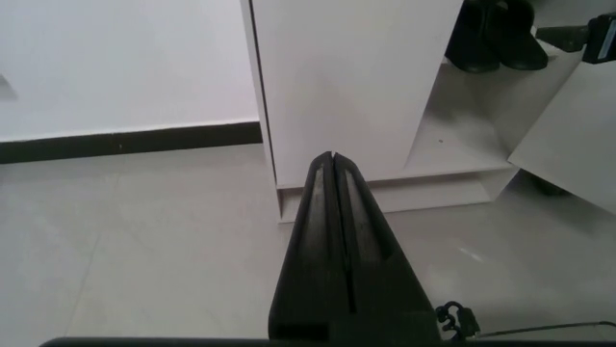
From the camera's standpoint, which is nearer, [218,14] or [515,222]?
[218,14]

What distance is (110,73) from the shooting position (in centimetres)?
55.9

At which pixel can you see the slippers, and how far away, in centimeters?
(496,35), 42.3 centimeters

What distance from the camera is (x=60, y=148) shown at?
65.6 cm

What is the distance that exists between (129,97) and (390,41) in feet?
1.656

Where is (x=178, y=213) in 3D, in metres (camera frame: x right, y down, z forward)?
(-0.251, 0.070, 0.615)

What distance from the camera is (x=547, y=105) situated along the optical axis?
0.447 m

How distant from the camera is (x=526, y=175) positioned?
678 millimetres

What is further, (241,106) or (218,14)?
(241,106)

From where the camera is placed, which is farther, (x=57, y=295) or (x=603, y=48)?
(x=57, y=295)

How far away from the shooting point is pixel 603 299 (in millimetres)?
532

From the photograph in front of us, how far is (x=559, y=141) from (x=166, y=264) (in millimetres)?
668

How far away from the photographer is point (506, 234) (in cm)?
60.3

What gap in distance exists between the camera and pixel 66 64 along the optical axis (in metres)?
0.539

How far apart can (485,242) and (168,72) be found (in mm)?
676

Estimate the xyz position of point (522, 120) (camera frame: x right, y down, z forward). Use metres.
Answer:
(0.353, -0.093, 0.502)

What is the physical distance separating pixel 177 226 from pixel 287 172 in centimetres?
27.1

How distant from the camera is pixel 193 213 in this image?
615 millimetres
